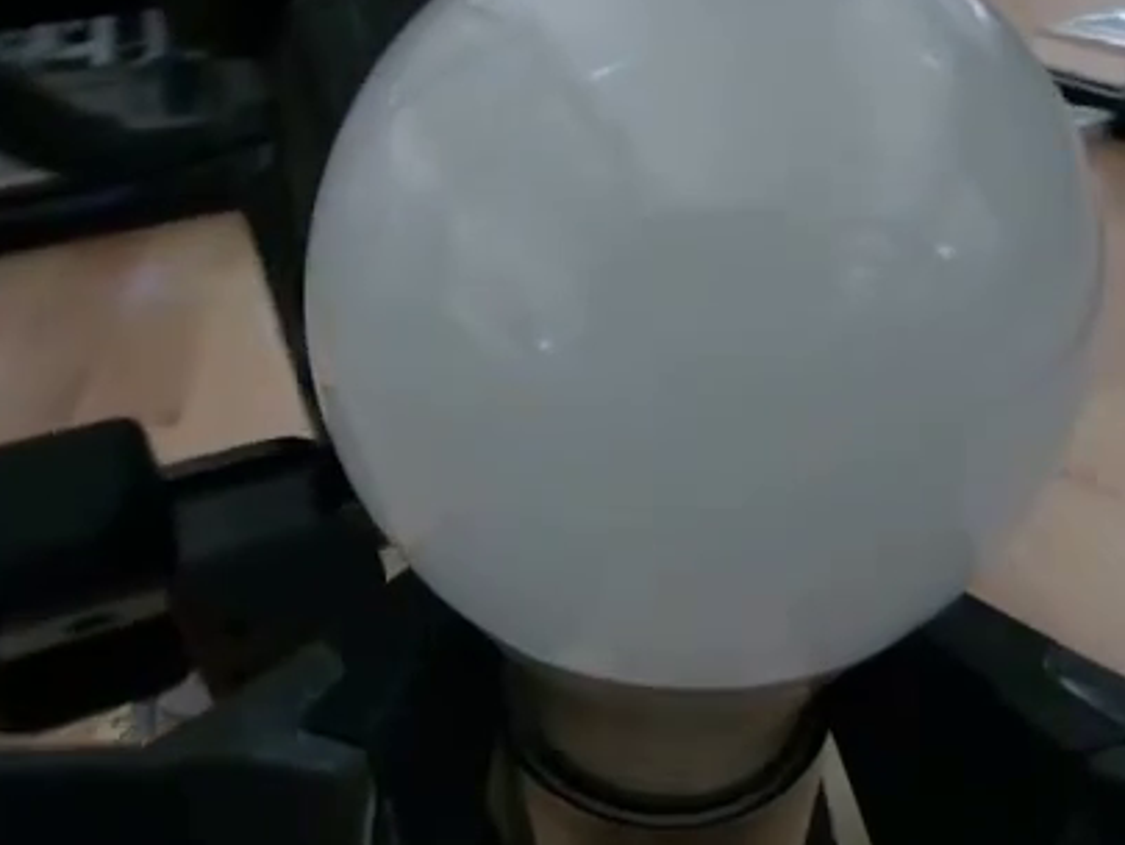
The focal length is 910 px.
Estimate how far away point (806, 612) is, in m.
0.063
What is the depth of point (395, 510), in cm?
6.7
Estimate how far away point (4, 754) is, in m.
0.037
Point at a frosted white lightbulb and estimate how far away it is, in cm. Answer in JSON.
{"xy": [704, 282], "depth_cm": 5.8}
